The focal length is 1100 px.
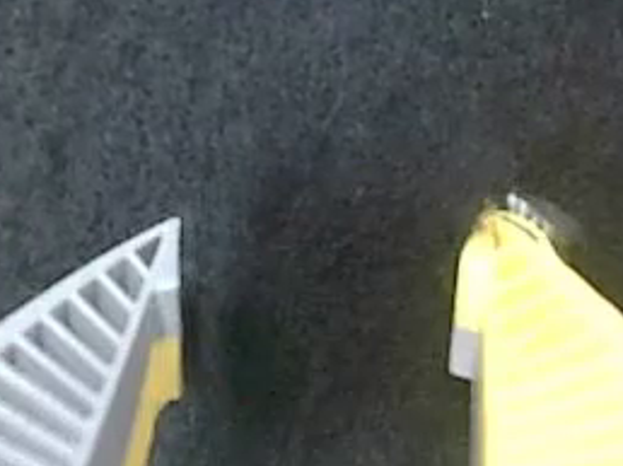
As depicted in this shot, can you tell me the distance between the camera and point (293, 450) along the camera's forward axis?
14.4 cm

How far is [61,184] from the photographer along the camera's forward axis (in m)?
0.138

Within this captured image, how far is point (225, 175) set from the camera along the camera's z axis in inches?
5.46

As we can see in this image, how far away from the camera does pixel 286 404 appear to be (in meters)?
0.143

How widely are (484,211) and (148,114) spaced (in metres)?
0.044

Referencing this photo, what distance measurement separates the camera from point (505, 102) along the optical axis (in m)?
0.138

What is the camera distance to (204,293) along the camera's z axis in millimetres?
141

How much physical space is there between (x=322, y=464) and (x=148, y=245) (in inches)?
1.53

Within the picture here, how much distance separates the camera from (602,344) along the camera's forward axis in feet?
0.342

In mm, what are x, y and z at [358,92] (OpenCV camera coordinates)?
(6, -18, 138)

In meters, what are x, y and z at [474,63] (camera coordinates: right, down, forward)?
(0.020, -0.021, 0.138)

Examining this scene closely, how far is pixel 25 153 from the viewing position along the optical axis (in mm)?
138

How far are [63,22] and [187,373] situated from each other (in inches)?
1.85

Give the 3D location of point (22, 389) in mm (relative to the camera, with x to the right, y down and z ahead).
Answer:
(-26, 14, 101)

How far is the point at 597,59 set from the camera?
13.8 centimetres

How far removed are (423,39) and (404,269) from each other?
2.9 cm
